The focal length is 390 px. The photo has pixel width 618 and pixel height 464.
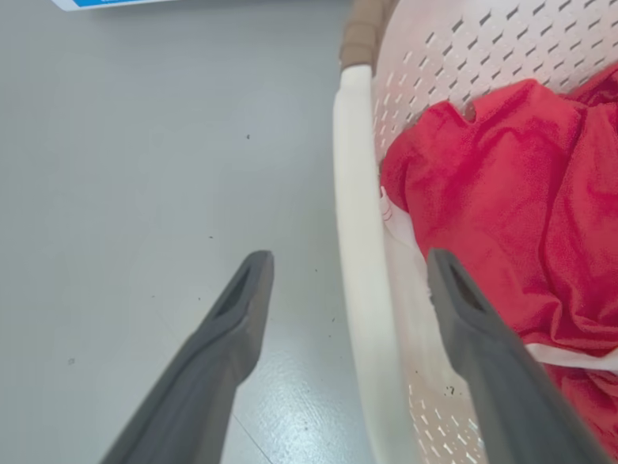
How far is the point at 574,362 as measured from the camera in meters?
0.177

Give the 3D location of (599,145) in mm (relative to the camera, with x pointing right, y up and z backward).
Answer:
(149, 44, -179)

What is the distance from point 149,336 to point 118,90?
160 millimetres

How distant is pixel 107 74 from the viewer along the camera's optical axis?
0.863 ft

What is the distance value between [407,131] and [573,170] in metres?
0.091

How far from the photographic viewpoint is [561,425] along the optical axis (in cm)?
5.4

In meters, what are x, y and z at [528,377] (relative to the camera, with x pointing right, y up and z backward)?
(0.036, -0.024, -0.061)

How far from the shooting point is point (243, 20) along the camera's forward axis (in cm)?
25.5

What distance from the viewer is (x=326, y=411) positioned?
0.241m

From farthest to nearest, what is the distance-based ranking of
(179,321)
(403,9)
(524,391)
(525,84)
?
1. (179,321)
2. (525,84)
3. (403,9)
4. (524,391)

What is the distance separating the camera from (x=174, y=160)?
25.7 cm

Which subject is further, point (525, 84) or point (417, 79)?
point (525, 84)

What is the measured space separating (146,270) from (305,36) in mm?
181

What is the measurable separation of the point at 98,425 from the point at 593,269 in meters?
0.297

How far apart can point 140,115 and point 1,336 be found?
6.42 inches

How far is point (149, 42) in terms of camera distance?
261 mm

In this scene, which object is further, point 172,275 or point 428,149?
point 172,275

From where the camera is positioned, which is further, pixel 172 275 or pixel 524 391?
pixel 172 275

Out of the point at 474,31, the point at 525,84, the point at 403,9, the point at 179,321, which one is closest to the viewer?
the point at 403,9

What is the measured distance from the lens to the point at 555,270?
0.192 meters

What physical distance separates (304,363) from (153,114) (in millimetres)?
186

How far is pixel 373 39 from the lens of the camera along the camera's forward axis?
0.100m

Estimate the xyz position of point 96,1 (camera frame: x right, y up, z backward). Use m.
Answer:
(-0.130, 0.141, -0.237)
